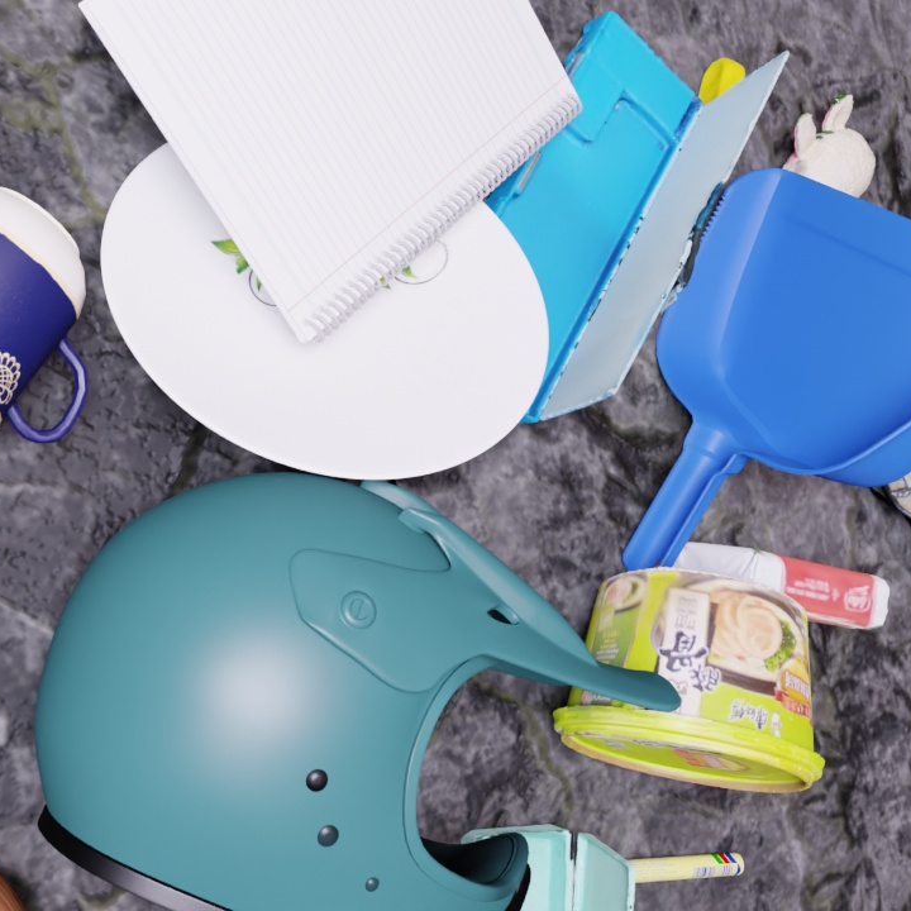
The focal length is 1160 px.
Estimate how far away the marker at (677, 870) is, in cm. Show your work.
Edge pixels: (631, 871), (744, 863)
Real size parallel to the image plane ≈ 7.0 cm
Size in the image = √((744 − 631)² + (871 − 863)²) = 113 px
Distance from the camera = focal length × real size / size in the image = 1160 × 7.0 / 113 = 71.9 cm
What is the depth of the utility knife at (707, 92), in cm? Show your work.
Edge pixels: (730, 58), (669, 302)
Real size parallel to the image plane ≈ 16.1 cm
Size in the image = √((730 − 669)² + (302 − 58)²) = 252 px
Distance from the camera = focal length × real size / size in the image = 1160 × 16.1 / 252 = 74.1 cm
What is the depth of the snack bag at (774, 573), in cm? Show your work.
Edge pixels: (675, 562), (889, 609)
Real size parallel to the image plane ≈ 13.7 cm
Size in the image = √((889 − 675)² + (609 − 562)²) = 219 px
Distance from the camera = focal length × real size / size in the image = 1160 × 13.7 / 219 = 72.6 cm
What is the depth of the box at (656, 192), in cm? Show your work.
Edge pixels: (785, 52), (522, 421)
Real size parallel to the image plane ≈ 25.5 cm
Size in the image = √((785 − 522)² + (421 − 52)²) = 453 px
Distance from the camera = focal length × real size / size in the image = 1160 × 25.5 / 453 = 65.3 cm
